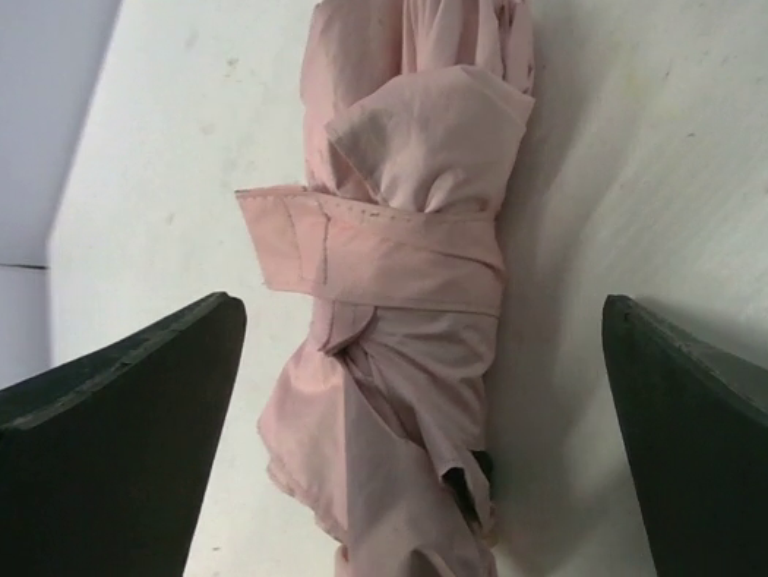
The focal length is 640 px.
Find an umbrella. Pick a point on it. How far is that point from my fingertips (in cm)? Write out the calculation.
Where the fingertips would meet: pixel (419, 305), depth ≈ 14.9 cm
Umbrella: pixel (373, 239), depth ≈ 15.0 cm
Forward = object depth - fingertip depth = 15.0 - 14.9 = 0.1 cm
Right of the fingertips ≈ -1.1 cm
Down from the fingertips ≈ -1.6 cm
Total distance = √(forward² + right² + down²) = √(0.1² + (-1.1)² + (-1.6)²) = 1.9 cm
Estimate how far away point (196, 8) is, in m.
0.443
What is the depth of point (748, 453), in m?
0.076
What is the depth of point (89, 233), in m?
0.636
